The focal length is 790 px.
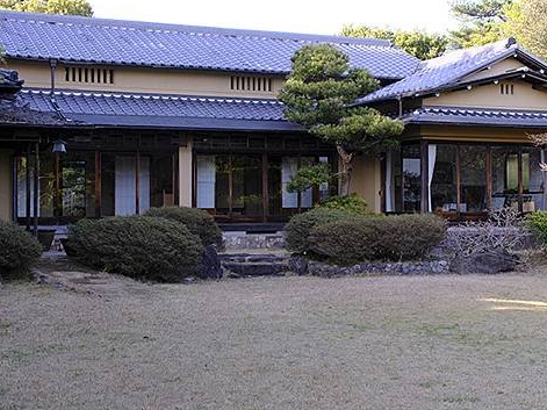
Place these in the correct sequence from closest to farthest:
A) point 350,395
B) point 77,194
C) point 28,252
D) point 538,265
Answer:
point 350,395 → point 28,252 → point 538,265 → point 77,194

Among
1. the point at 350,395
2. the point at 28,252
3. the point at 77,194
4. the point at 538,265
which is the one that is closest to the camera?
the point at 350,395

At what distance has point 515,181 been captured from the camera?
21.3m

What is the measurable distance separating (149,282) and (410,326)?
19.1 ft

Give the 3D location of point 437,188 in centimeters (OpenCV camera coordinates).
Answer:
(426, -42, 2051)

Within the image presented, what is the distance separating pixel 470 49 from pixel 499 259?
9.66m

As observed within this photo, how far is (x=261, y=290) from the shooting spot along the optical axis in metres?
13.4

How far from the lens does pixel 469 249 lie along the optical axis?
17.3m

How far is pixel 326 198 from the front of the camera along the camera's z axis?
22.0 m

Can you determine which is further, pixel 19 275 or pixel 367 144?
pixel 367 144

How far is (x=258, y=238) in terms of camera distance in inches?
761

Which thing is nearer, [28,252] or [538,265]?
[28,252]

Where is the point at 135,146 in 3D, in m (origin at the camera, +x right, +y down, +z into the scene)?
(-3.50, -1.47, 20.08)

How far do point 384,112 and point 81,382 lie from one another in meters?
16.0

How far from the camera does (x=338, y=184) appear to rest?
21936 mm

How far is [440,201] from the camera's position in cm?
2058

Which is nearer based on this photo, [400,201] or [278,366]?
[278,366]

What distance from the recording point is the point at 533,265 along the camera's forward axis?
17.0 metres

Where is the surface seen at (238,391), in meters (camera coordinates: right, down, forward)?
(-0.28, 1.53, 6.51)

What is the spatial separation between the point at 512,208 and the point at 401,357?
13.4 m

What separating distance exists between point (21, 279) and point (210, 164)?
8.59 meters

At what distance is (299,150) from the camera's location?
862 inches

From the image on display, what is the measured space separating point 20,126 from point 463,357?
406 inches
